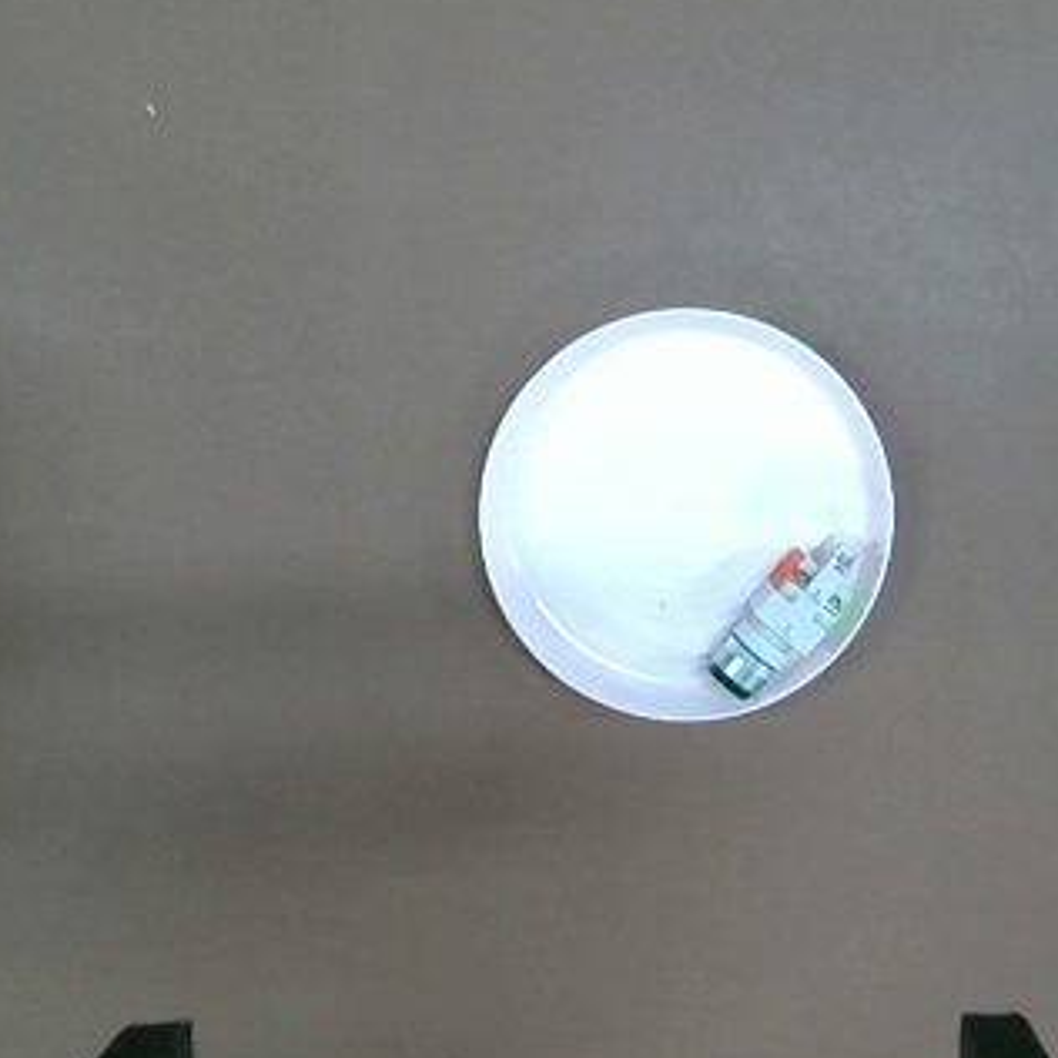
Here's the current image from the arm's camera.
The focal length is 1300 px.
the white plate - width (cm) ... 19
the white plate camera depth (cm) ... 59
